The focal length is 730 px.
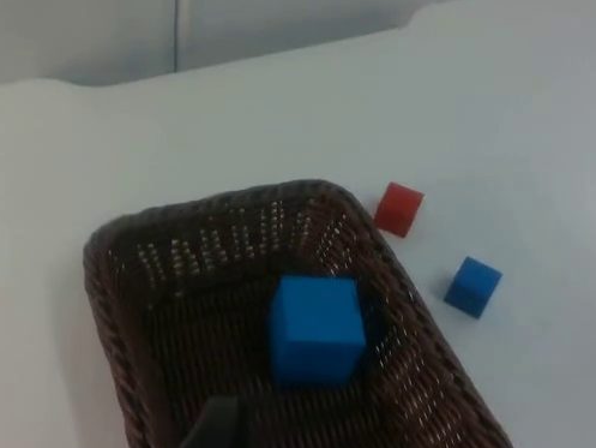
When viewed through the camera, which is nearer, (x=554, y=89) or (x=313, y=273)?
(x=313, y=273)

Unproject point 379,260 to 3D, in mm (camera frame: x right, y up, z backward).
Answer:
(54, -24, -485)

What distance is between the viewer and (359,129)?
689 mm

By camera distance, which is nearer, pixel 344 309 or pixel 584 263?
pixel 344 309

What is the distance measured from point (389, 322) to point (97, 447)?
197mm

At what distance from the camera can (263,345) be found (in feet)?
1.63

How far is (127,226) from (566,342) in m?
0.33

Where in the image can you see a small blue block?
(474, 285)

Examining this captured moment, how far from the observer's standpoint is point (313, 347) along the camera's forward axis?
44.1cm

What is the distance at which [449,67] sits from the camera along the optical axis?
0.78 m

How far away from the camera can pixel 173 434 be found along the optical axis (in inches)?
17.06

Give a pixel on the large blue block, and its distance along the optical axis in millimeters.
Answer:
(318,328), 443 millimeters

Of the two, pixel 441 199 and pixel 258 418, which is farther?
pixel 441 199

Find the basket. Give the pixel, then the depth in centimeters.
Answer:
[109,303], 43.6 centimeters

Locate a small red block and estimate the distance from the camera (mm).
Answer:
(398, 209), 580 mm

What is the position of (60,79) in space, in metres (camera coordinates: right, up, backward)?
(-0.222, 0.135, -0.687)

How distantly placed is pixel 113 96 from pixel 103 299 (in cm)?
29.2

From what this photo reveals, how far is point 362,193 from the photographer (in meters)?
0.63

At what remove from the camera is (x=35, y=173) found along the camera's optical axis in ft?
1.95

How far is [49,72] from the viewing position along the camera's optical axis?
0.68 meters

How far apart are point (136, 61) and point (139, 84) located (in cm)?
3.5
